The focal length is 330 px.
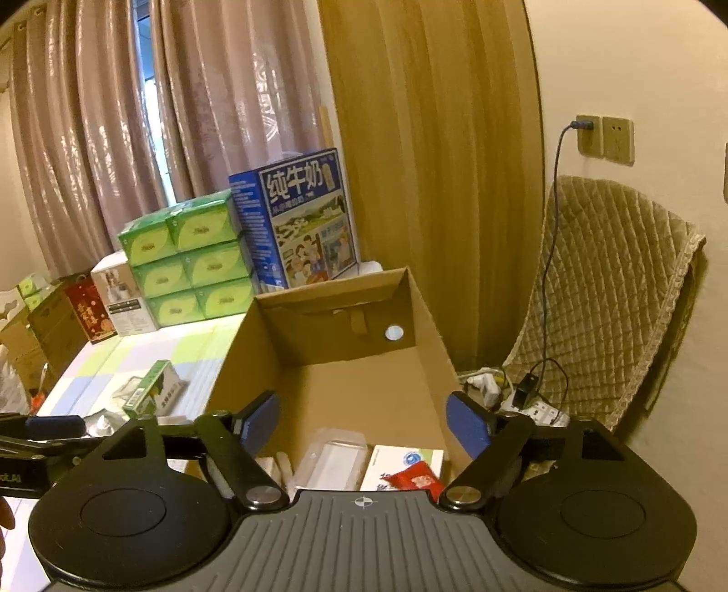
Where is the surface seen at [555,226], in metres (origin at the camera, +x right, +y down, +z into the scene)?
(0.425, -0.192, 0.645)

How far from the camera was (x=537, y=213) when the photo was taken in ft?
2.557

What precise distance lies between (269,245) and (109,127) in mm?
1421

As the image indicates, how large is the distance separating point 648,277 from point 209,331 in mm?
808

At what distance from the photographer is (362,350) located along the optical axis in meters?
0.489

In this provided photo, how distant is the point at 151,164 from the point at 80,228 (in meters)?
0.595

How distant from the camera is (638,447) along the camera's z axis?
1.698 ft

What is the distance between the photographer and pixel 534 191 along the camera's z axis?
748 millimetres

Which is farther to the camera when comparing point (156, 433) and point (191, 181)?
point (191, 181)

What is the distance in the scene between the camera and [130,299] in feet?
2.073

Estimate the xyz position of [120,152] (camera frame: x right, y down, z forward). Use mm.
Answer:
(-1162, -780, 1206)

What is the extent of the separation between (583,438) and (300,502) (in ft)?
0.232

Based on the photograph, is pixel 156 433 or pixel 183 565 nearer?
pixel 183 565

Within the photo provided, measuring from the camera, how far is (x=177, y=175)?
1.289 meters

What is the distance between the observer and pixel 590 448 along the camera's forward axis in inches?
2.70

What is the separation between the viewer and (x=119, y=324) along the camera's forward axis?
26.10 inches

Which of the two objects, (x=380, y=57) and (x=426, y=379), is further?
(x=380, y=57)

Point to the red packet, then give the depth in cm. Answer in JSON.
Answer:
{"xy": [416, 478], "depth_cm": 27.9}
